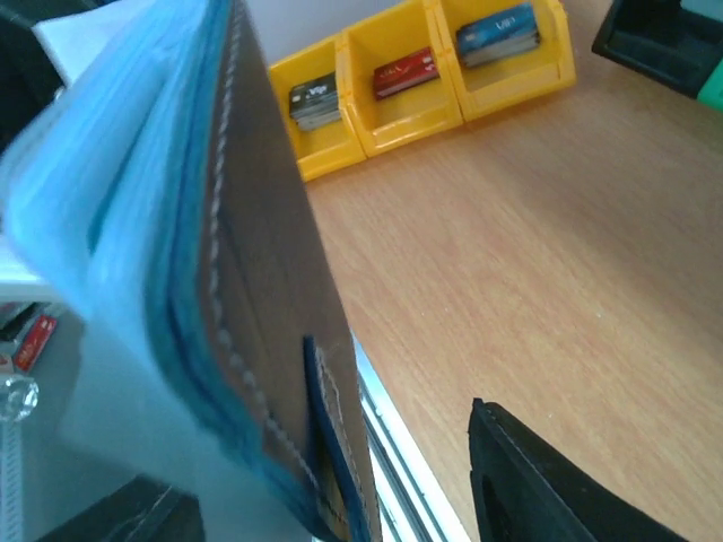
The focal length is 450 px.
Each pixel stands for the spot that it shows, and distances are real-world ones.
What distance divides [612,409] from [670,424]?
0.126ft

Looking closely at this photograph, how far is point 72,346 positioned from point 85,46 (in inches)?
27.14

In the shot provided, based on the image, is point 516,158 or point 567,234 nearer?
point 567,234

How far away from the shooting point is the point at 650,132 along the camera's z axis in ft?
1.414

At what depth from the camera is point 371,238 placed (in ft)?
1.706

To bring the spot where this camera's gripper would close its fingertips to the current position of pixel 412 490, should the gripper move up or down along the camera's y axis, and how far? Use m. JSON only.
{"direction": "down", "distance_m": 0.164}

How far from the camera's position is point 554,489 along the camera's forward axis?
59 mm

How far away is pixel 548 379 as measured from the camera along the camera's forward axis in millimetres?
381

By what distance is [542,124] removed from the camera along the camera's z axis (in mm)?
485

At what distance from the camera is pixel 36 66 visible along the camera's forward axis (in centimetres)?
12.0

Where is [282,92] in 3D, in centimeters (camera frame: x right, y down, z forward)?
(-10.6, -24.8, 62.5)

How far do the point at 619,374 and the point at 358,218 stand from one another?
12.42 inches

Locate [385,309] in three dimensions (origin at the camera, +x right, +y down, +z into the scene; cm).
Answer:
(2.9, 4.5, 47.5)

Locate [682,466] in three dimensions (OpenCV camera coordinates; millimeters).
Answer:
(237, 145, 321)

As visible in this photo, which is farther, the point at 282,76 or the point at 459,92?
the point at 282,76

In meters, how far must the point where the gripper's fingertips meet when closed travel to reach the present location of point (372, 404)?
0.359

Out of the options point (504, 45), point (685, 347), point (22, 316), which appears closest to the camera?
point (685, 347)

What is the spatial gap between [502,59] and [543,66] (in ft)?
0.304

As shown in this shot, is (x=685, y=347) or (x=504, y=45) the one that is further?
(x=504, y=45)

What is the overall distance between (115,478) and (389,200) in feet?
1.547

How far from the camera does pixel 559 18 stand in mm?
439

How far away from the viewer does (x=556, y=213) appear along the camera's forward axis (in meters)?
0.438

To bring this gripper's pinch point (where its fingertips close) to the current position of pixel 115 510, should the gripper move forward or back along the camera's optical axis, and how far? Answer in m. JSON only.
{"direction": "back", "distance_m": 0.041}

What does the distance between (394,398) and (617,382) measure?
0.193 meters

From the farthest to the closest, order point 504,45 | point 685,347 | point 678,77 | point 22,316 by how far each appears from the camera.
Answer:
point 22,316 → point 504,45 → point 678,77 → point 685,347

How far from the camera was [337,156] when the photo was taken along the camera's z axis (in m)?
0.547

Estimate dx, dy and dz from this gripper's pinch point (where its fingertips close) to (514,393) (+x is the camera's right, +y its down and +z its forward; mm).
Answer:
(136, 76, 292)
